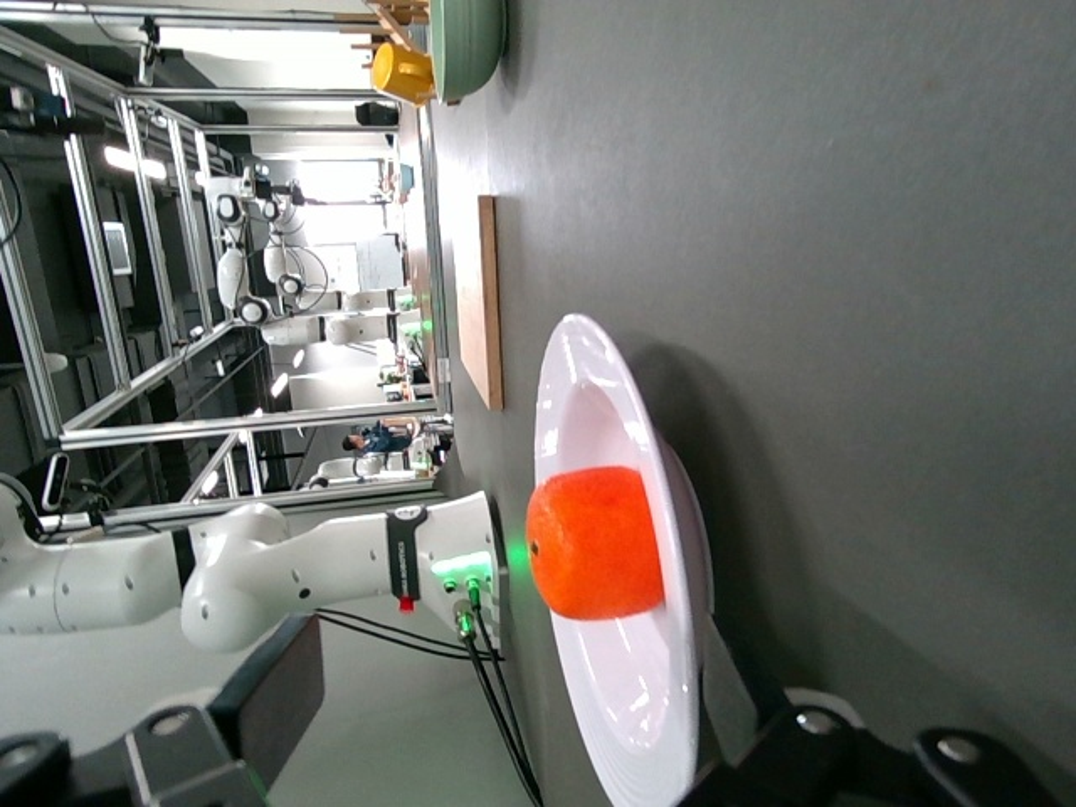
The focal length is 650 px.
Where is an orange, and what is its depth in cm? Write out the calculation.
Location: (592, 545)
Opposite edges: (578, 472), (604, 617)
Span in pixels = sqrt((604 - 578)^2 + (617 - 472)^2) = 147 px
True span ≈ 6.2 cm
Distance = focal length * true span / span in pixels = 650 * 6.2 / 147 = 27.4 cm
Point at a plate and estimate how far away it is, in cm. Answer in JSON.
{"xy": [629, 668], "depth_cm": 31.0}
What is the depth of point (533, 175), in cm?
49.4
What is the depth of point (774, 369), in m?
0.196
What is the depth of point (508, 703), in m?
0.822
